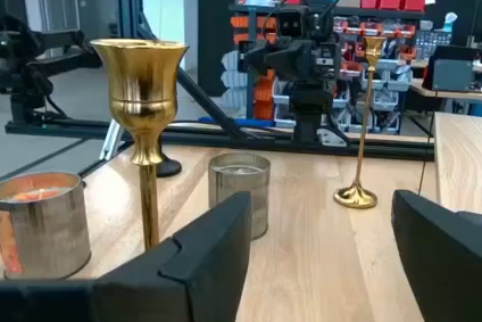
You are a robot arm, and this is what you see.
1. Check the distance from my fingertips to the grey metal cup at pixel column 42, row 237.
0.343 m
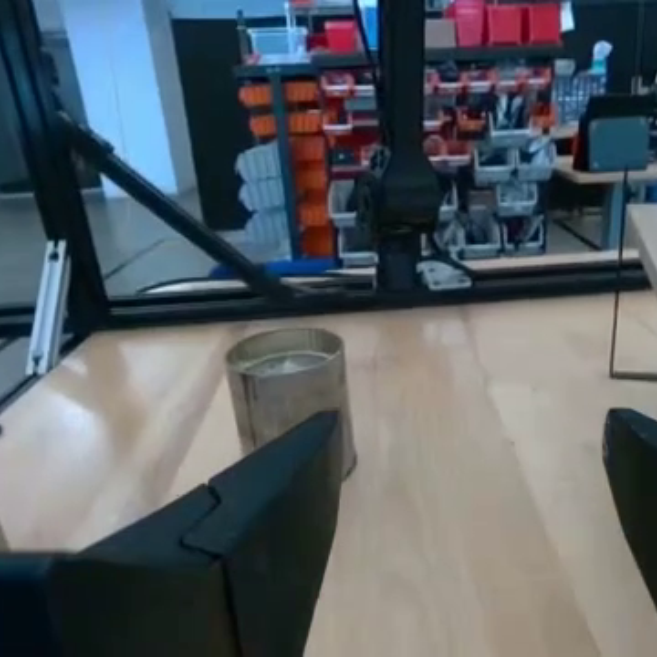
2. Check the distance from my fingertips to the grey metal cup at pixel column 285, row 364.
0.288 m
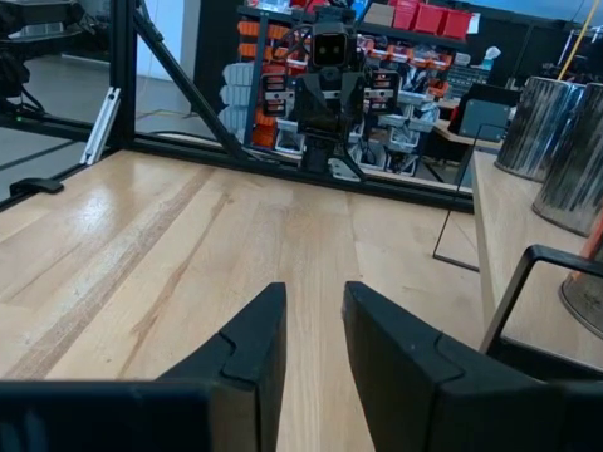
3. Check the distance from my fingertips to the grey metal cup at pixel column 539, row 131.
0.372 m
